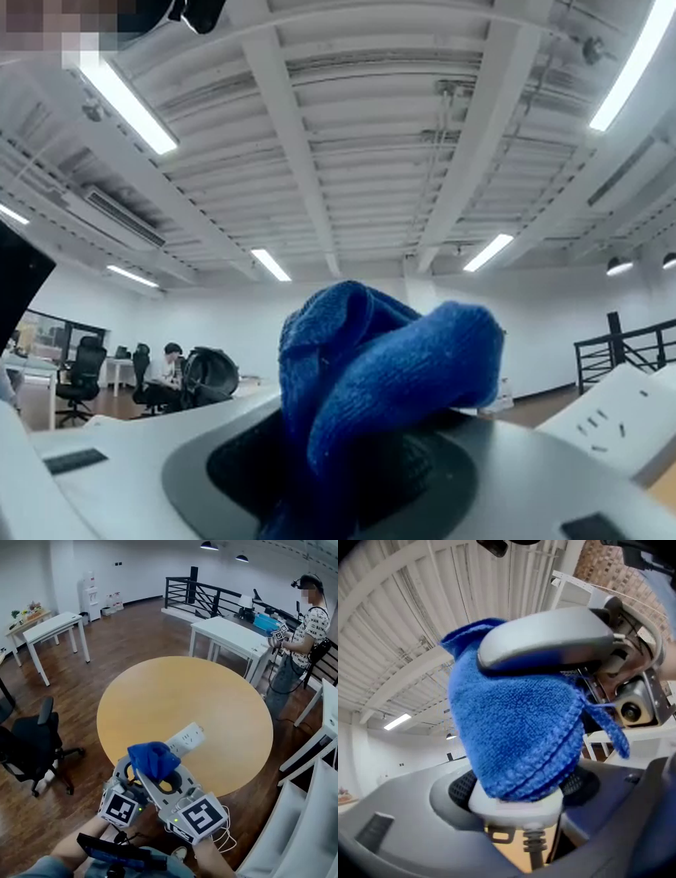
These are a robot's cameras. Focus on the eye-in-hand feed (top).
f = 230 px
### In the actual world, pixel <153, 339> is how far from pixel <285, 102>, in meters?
approx. 5.141m

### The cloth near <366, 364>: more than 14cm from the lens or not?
no

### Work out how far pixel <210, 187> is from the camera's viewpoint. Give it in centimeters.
approx. 244.1cm

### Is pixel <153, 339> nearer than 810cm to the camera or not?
yes

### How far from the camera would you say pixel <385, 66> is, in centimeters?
approx. 132.6cm

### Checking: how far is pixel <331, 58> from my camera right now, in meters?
approx. 1.254m

